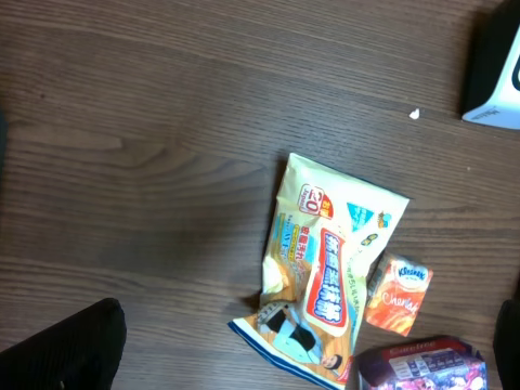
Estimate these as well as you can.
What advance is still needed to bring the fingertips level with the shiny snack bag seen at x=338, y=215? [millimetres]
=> The shiny snack bag seen at x=338, y=215: 210 mm.
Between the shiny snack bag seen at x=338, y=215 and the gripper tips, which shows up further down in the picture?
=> In the picture, the gripper tips appear further down.
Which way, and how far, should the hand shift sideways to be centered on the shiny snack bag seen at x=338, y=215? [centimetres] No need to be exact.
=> Roughly 3 cm right.
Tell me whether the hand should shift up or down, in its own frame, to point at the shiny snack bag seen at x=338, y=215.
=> Move down.
